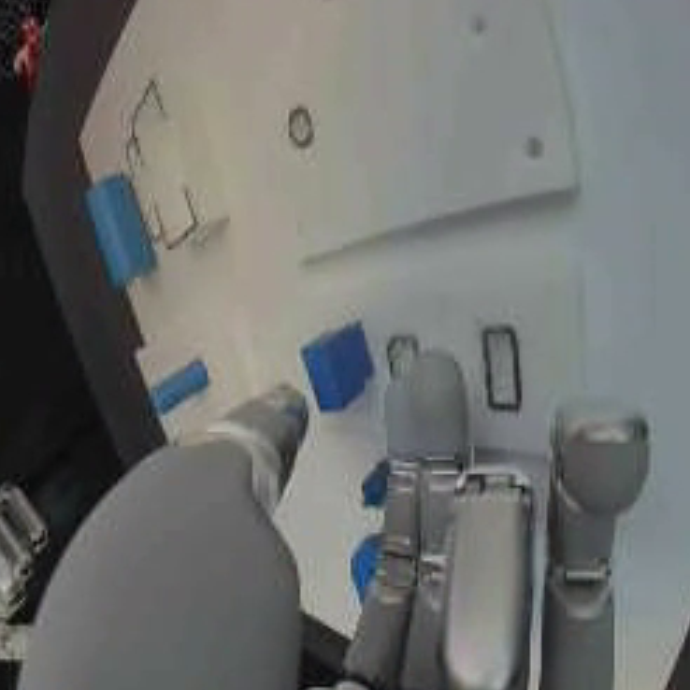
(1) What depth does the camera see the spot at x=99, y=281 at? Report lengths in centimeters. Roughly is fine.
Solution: 35cm.
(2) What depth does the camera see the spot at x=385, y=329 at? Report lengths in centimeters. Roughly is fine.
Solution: 15cm.
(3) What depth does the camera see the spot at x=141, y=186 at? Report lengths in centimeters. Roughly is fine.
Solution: 22cm.
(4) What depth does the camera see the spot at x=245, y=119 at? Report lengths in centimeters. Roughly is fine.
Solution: 17cm.
